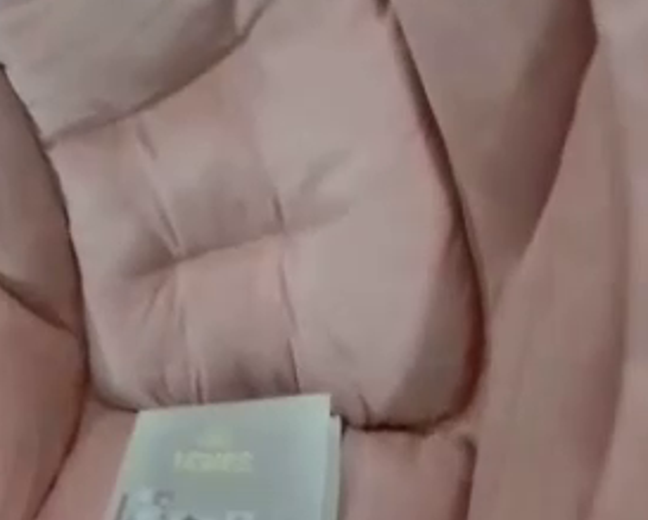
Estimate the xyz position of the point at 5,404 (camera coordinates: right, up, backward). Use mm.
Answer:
(-281, -118, -219)

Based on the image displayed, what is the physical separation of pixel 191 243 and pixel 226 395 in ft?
0.431

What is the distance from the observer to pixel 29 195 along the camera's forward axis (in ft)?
0.966

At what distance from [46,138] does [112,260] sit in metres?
0.155

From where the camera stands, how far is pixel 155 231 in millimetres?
294

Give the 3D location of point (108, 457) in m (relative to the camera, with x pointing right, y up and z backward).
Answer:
(-0.190, -0.178, -0.254)

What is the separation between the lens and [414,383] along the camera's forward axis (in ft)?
0.712

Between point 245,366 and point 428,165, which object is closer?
point 428,165

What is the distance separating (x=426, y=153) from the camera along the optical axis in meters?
0.218

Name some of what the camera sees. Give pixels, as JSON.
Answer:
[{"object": "book", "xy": [231, 480]}]

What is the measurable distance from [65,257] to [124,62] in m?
0.195

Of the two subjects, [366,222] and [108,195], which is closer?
[366,222]

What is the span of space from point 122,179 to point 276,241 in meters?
0.154

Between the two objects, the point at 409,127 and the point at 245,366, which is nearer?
the point at 409,127

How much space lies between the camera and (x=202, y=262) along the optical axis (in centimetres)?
29.2

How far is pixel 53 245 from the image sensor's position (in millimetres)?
303

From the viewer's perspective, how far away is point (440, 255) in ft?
0.707

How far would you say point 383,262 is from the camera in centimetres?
22.9
